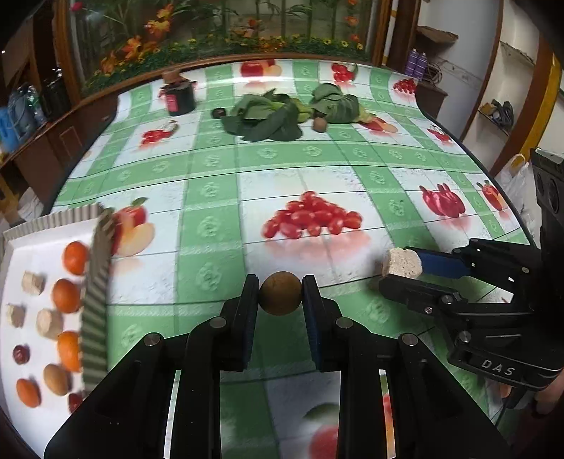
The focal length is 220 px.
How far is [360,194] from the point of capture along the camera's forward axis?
224mm

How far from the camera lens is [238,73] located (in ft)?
1.26

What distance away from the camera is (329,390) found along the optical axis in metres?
0.11

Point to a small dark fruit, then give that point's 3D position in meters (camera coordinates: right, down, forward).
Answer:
(219, 112), at (-0.102, -0.189, 0.310)

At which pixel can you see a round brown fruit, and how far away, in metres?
(281, 293), 0.108 metres

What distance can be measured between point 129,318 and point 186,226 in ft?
0.32

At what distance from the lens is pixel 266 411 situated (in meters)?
0.10

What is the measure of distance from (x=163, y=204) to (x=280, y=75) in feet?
1.28

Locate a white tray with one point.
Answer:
[40, 233]

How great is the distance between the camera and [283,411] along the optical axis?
104 mm

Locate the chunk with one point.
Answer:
[404,263]

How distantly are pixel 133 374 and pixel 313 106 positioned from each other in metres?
0.39

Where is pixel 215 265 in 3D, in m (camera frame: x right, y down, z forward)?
(-0.053, 0.029, 0.166)

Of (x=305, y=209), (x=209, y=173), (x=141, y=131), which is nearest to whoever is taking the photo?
(x=305, y=209)

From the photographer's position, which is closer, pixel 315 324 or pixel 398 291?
pixel 315 324

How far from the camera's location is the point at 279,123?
278mm

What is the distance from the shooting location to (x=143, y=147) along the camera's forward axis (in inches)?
10.65

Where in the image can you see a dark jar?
(181, 97)

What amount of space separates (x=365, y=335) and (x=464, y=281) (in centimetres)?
18.6

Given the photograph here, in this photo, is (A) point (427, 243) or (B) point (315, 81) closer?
(A) point (427, 243)

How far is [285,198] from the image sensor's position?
0.21 m

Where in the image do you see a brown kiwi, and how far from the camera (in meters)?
(320, 123), 0.291 meters

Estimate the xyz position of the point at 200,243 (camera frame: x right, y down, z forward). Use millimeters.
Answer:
(-70, 12, 178)
